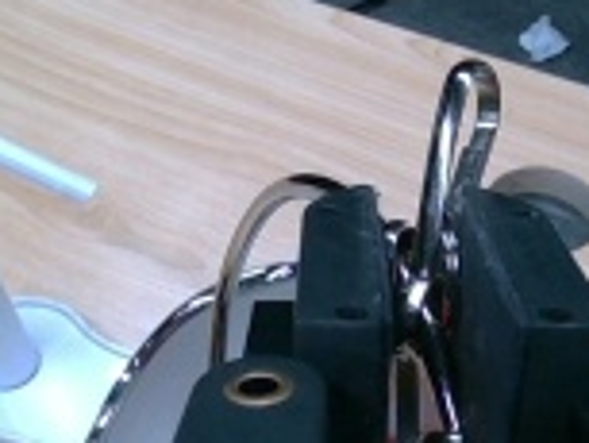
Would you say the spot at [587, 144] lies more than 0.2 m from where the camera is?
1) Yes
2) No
1
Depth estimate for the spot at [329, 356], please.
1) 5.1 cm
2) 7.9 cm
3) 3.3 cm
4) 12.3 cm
2
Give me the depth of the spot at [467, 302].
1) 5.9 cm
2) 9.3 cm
2
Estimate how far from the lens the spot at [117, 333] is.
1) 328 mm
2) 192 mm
1
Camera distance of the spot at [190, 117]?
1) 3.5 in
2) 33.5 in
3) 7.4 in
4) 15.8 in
4
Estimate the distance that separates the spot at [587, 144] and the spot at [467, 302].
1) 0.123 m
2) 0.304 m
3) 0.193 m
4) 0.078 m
2
